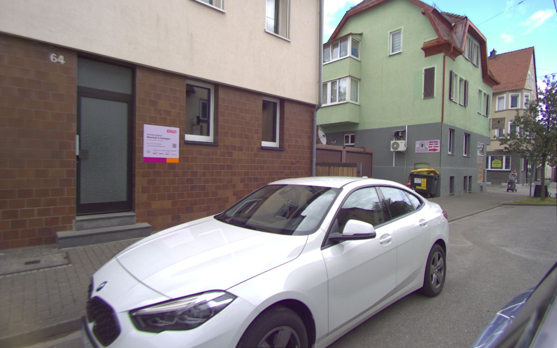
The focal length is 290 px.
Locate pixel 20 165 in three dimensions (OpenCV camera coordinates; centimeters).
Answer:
(-387, -7, 438)

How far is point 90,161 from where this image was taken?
5187 mm

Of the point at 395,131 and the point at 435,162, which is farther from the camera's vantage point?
the point at 395,131

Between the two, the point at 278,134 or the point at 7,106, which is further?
the point at 278,134

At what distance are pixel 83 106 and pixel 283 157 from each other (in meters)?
4.66

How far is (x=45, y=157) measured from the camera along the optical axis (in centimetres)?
457

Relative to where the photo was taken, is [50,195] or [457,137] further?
[457,137]

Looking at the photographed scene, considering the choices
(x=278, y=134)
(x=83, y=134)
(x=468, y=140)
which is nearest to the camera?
(x=83, y=134)

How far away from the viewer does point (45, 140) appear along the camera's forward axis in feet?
15.0

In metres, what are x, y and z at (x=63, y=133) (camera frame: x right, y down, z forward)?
(-3.46, -0.59, 4.71)

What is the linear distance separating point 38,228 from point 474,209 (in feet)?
44.7

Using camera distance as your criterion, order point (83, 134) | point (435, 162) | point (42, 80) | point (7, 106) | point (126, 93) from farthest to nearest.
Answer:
point (435, 162) > point (126, 93) > point (83, 134) > point (42, 80) > point (7, 106)

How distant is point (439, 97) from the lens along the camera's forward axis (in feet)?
51.1

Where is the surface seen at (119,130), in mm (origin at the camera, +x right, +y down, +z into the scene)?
(-2959, -745, 5477)

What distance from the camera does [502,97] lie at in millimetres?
31228

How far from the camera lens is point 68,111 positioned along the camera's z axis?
15.6 ft

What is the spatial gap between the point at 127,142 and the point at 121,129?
27cm

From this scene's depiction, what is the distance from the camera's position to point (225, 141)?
6697mm

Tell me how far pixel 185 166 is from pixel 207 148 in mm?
647

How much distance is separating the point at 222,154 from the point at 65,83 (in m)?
3.11

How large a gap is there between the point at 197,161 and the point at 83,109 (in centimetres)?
222

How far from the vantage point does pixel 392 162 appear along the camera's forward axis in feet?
57.7

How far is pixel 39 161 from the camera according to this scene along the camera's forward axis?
4516mm
